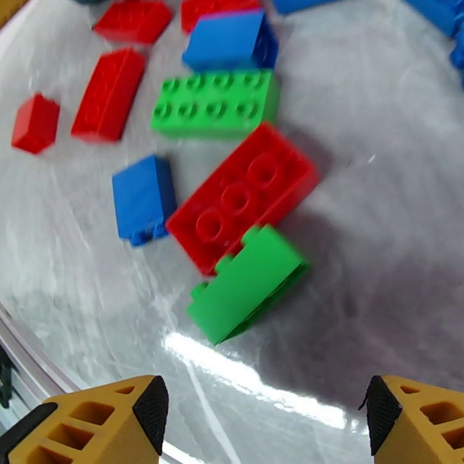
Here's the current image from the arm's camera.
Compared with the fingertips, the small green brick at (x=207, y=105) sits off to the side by 2.9 centimeters to the left.
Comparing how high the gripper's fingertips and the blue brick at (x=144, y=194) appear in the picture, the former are lower.
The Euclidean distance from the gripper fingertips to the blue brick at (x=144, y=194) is 11.5 centimeters.
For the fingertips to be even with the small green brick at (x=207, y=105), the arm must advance 9.7 centimeters.
